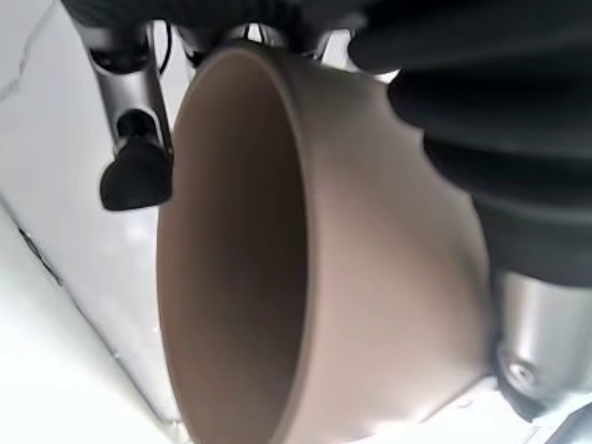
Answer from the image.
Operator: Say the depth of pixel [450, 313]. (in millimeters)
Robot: ~91 millimeters
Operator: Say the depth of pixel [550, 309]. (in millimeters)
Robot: ~76 millimeters
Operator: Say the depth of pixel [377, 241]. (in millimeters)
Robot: ~81 millimeters
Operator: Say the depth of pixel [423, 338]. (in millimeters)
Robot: ~89 millimeters
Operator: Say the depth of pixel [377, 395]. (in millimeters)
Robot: ~86 millimeters
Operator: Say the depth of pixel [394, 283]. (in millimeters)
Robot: ~83 millimeters
